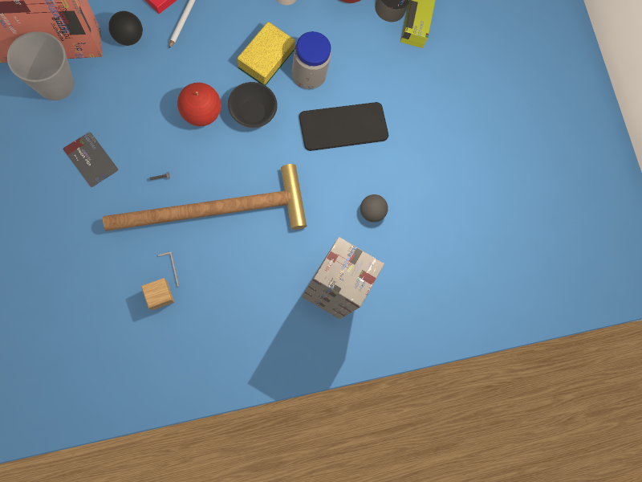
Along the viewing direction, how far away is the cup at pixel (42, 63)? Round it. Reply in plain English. 97 centimeters.
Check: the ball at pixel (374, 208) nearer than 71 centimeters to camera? No
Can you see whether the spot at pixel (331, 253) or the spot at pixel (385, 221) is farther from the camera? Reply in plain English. The spot at pixel (385, 221) is more distant.
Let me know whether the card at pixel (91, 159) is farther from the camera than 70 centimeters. Yes
